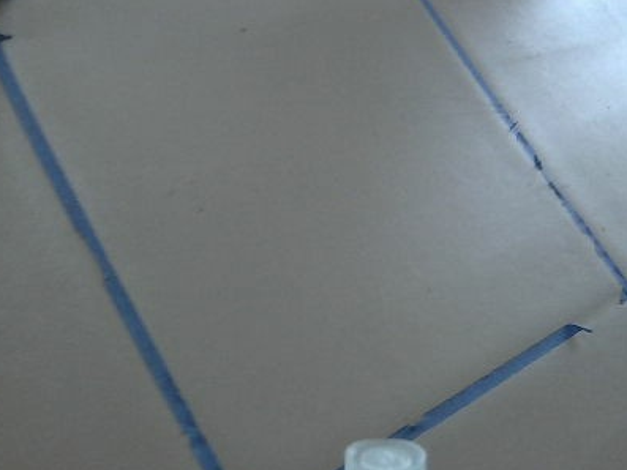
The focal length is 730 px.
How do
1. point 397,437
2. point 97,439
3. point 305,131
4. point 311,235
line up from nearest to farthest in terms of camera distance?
1. point 97,439
2. point 397,437
3. point 311,235
4. point 305,131

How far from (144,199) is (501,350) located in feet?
0.876

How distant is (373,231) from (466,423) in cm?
14.9

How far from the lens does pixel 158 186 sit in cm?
47.0

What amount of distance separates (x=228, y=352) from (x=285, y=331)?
4.1 centimetres

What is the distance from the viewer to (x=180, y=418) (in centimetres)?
39.5

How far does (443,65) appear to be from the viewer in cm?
66.9

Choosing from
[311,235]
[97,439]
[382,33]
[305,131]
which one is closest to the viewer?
[97,439]

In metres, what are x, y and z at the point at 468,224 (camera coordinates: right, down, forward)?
(0.121, -0.008, 0.572)

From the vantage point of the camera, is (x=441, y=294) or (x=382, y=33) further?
(x=382, y=33)

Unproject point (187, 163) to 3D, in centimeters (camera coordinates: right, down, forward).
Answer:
(-8.3, -4.7, 48.8)

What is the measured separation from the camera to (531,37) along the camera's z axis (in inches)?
30.00

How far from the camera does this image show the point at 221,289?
44.9cm

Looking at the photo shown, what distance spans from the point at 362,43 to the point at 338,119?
100 millimetres

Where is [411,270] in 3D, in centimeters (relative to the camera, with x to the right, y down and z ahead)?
(7.0, 2.5, 52.2)

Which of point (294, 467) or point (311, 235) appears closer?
point (294, 467)

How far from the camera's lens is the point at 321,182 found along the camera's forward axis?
1.741 feet

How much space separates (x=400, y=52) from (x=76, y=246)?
35.3 cm

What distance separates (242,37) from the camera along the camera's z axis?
57.6 cm

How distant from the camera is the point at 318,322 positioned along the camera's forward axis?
1.526ft

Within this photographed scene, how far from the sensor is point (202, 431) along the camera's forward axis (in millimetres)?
396

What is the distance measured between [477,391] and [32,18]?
15.28 inches

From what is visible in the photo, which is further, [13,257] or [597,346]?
[597,346]
